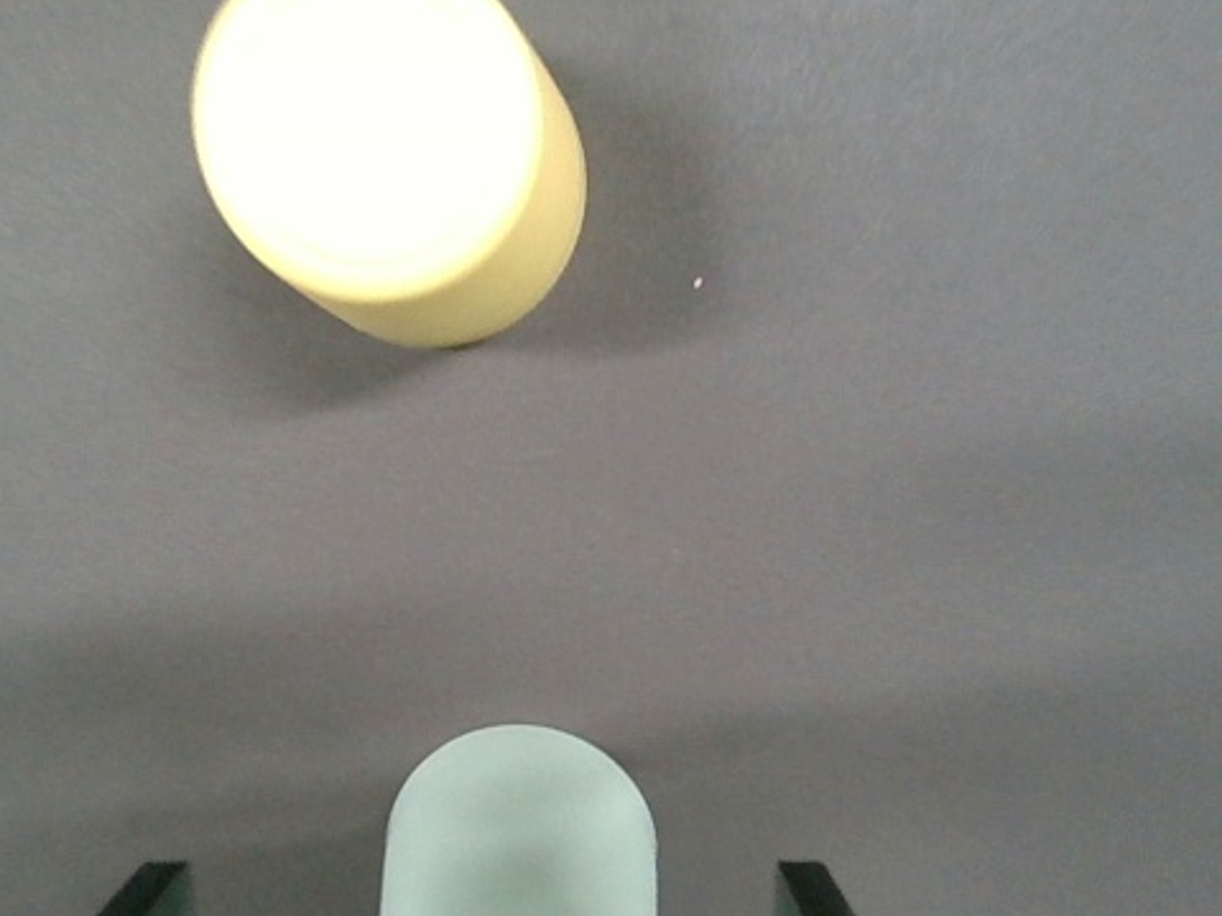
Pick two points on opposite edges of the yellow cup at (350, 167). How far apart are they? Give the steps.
Real size ≈ 5.7 cm
Opposite edges: (240, 241), (531, 47)
Apparent size = √((531 − 240)² + (241 − 47)²) = 350 px
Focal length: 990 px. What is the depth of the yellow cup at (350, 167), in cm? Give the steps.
Distance = focal length × real size / apparent size = 990 × 5.7 / 350 = 16.1 cm
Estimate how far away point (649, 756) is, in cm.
26.7
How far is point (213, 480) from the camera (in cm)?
24.8
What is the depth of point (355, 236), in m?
0.16
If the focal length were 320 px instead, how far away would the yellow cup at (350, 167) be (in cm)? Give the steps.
Distance = focal length × real size / apparent size = 320 × 5.7 / 350 = 5.2 cm
